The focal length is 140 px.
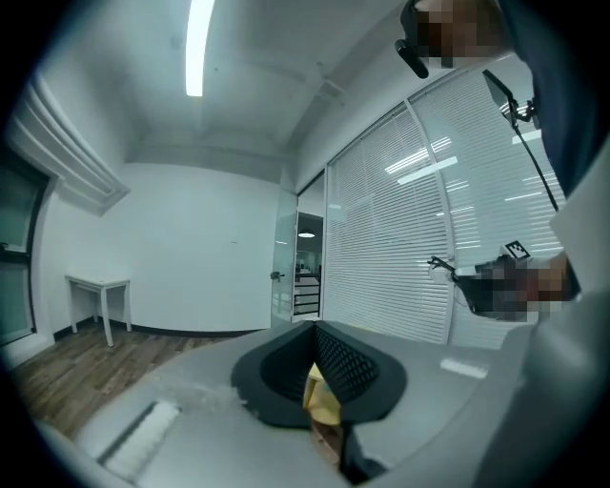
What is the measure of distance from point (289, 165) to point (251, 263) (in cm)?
206.6

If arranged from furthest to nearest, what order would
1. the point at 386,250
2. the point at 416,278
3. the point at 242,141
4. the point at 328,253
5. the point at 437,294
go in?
the point at 242,141, the point at 328,253, the point at 386,250, the point at 416,278, the point at 437,294

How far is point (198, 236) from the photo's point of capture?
179.6 centimetres

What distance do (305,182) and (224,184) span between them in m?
1.32

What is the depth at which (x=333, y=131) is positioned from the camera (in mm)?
1568

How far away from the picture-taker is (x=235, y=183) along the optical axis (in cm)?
211.1

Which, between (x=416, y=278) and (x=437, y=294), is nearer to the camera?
(x=437, y=294)

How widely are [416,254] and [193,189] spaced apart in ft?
9.26

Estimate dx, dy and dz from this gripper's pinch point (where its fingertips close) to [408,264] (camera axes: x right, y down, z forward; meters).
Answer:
(0.623, 0.065, 0.694)

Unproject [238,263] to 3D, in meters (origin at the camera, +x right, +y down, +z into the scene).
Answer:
(-1.069, 0.269, 2.046)

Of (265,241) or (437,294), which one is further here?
(265,241)

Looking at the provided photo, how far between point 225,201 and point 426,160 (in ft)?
8.09

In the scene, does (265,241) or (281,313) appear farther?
(265,241)

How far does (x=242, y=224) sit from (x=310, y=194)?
61.29 inches

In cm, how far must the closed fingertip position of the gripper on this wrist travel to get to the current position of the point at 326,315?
149.0

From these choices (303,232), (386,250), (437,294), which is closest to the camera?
(437,294)

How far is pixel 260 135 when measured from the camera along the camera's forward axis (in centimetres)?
229.6

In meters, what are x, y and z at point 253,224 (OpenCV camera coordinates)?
(-0.900, -0.346, 2.205)

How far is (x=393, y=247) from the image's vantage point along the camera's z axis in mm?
912

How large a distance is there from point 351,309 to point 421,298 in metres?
0.60

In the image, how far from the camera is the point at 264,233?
2.28 metres

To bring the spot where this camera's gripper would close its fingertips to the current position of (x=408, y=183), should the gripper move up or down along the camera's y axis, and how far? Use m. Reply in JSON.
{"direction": "up", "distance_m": 0.480}

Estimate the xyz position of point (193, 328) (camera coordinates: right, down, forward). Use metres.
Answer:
(-1.680, 1.207, 1.590)

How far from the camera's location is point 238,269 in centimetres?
203.4

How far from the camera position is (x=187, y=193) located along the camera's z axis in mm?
1738

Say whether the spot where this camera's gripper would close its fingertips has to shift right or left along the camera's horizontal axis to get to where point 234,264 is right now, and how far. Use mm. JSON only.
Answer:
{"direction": "left", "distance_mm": 1126}

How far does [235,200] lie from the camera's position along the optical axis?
209.8 cm
